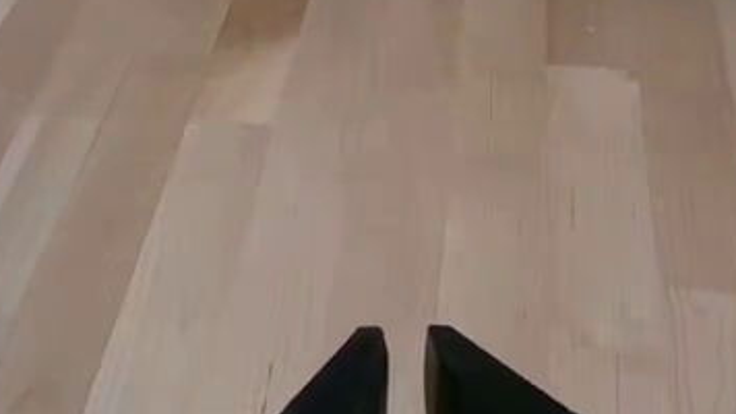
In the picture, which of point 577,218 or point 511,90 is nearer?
point 577,218

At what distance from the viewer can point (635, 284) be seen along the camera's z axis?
0.295 metres

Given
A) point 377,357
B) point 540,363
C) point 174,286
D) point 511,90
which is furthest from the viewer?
point 511,90

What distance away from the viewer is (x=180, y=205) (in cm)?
32.6

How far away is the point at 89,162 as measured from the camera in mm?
344

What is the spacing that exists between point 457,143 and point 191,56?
0.163 meters

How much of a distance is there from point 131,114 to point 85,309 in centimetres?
11.7

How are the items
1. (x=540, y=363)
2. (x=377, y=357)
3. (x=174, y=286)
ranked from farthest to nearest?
(x=174, y=286) → (x=540, y=363) → (x=377, y=357)

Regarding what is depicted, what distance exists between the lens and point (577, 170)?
0.330 meters

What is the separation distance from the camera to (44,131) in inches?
14.07

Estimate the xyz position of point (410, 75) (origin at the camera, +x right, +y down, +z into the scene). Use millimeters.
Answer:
(23, -72, 371)

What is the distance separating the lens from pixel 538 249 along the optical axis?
306 millimetres

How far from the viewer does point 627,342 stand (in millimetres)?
280

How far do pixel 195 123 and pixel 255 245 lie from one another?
0.087 metres

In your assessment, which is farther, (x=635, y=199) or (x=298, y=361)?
(x=635, y=199)

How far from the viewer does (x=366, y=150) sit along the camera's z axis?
34.3 cm

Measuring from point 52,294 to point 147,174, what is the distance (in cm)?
7.6

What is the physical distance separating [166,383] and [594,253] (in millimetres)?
196

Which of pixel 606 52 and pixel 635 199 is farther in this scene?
pixel 606 52

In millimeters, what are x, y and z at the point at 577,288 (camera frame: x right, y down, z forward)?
(91, 36, 294)

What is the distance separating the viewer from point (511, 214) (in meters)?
0.317

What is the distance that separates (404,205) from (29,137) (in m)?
0.206

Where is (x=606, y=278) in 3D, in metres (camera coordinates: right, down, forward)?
(0.104, 0.031, 0.297)
